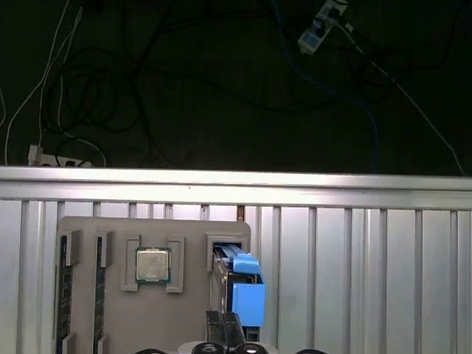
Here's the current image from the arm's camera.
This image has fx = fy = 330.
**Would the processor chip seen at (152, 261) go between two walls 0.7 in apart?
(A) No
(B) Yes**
A

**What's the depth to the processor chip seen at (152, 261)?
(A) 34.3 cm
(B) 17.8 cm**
A

